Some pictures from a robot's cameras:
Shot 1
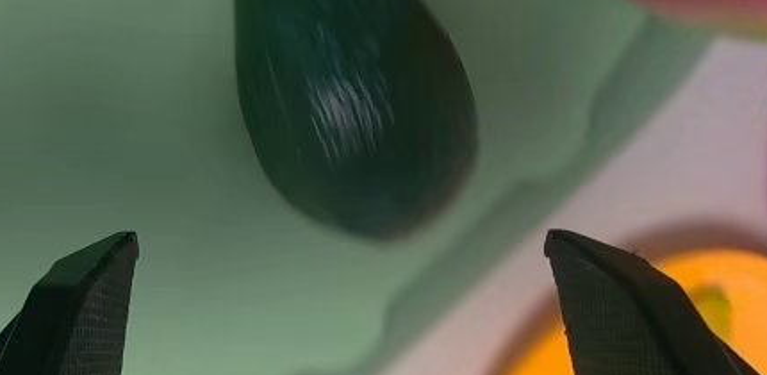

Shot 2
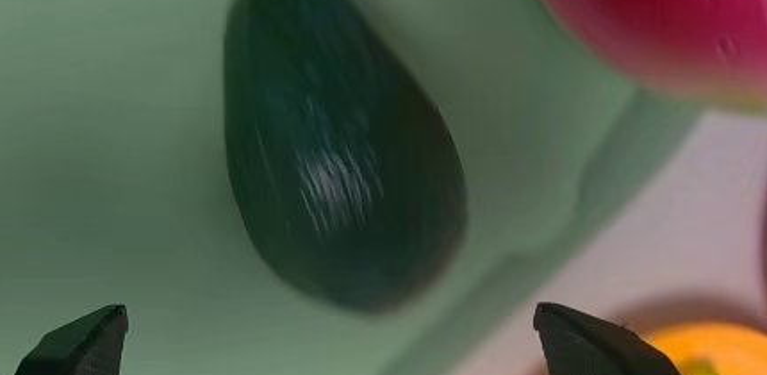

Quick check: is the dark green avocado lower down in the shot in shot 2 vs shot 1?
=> yes
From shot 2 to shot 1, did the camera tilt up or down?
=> down
